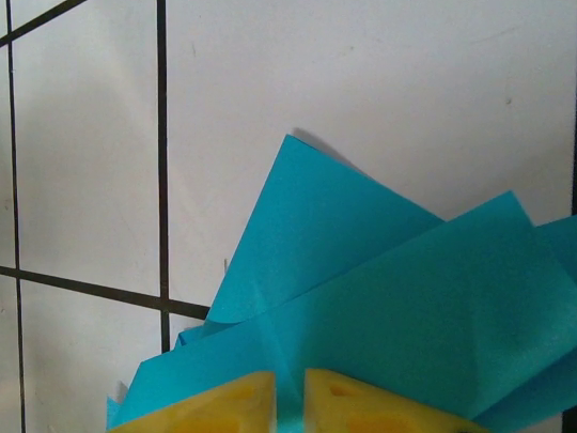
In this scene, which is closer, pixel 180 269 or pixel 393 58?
pixel 393 58

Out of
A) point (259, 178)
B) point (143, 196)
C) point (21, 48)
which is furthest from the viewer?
point (21, 48)

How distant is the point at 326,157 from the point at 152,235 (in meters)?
0.063

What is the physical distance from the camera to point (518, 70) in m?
0.070

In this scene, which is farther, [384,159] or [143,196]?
[143,196]

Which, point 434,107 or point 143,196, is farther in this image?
point 143,196

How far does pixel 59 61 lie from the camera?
0.155 meters

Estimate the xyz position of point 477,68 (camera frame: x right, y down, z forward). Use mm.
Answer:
(32, -25, 74)

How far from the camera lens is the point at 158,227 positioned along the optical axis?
12.3 cm

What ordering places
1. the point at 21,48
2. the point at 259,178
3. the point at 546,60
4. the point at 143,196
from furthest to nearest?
the point at 21,48 → the point at 143,196 → the point at 259,178 → the point at 546,60

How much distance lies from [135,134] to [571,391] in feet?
0.404

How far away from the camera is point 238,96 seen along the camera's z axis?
0.105 m

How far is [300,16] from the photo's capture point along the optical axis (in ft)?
0.309

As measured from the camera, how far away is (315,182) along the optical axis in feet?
0.296

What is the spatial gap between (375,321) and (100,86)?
4.60 inches

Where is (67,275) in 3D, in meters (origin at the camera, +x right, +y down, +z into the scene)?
(-0.082, 0.022, 0.155)

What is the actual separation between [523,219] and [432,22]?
0.127 feet

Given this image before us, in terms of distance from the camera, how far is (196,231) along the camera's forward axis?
11.4cm

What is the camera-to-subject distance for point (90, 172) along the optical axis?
0.144 metres

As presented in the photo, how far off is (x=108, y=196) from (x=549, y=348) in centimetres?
12.7

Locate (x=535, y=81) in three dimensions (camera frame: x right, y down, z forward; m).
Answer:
(0.039, -0.021, 0.069)

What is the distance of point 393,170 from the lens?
0.270ft
